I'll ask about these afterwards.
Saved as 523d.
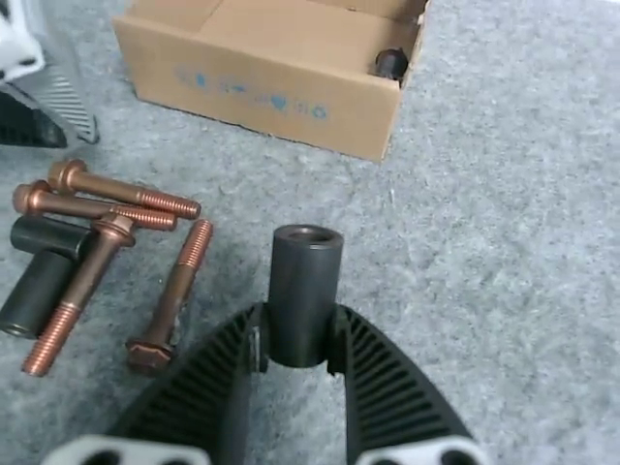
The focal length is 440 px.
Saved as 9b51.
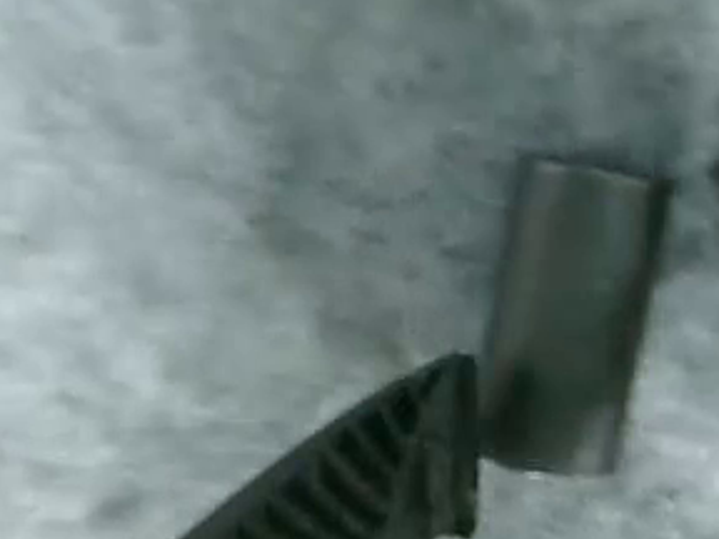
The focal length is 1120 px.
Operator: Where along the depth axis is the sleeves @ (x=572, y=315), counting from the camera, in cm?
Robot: 12.2 cm
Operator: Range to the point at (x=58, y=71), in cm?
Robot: 14.8 cm
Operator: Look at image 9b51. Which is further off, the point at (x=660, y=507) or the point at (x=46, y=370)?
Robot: The point at (x=46, y=370)
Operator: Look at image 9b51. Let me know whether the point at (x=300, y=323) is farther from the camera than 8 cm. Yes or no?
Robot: Yes
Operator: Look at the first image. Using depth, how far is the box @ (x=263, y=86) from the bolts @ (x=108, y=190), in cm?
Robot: 9.2 cm
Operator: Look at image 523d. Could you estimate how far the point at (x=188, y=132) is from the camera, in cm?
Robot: 25.1 cm
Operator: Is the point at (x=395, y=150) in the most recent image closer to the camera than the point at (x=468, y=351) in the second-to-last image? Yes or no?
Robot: Yes
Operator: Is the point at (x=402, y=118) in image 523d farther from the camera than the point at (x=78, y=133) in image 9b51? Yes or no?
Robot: Yes
